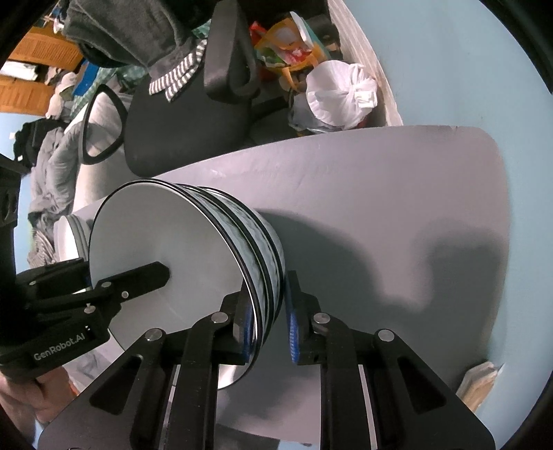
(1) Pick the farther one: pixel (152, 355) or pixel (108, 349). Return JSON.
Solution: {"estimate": "pixel (108, 349)"}
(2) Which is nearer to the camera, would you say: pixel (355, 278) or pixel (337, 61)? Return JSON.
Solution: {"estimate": "pixel (355, 278)"}
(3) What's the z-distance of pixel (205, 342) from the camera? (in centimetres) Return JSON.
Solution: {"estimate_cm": 6.3}
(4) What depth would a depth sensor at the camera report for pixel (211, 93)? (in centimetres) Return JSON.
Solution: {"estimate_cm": 27.3}
